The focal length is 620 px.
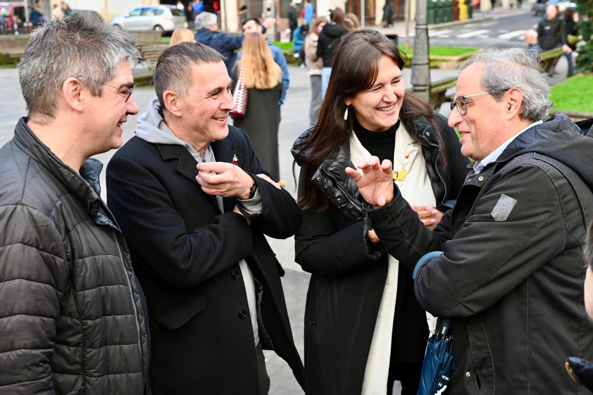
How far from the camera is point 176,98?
2510mm

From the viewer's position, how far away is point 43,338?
1719 millimetres

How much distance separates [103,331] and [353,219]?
1214mm

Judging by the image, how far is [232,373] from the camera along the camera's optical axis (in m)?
2.55

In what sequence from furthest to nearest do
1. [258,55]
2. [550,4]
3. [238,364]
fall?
[550,4]
[258,55]
[238,364]

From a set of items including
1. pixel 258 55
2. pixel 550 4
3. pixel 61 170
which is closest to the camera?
pixel 61 170

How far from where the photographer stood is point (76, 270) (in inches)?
73.4

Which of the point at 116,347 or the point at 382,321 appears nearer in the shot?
the point at 116,347

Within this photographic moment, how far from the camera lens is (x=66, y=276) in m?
1.82

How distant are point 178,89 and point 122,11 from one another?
125 ft

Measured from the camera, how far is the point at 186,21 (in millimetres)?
36500

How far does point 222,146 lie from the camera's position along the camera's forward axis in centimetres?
279

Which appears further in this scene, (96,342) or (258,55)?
(258,55)

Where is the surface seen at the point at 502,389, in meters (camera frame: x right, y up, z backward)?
(0.69, -0.64, -2.06)

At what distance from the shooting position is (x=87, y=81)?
197 centimetres

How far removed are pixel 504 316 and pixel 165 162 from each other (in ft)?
4.60

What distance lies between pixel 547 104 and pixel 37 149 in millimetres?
1798

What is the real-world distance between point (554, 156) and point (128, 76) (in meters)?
1.45

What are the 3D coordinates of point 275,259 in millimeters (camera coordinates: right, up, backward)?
(-96, -281, -2789)

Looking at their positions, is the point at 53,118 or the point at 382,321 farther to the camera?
the point at 382,321

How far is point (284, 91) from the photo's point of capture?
26.1 feet

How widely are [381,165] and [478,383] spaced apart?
85 centimetres

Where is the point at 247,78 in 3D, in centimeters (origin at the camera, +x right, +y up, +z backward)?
(-56, 137, -712)
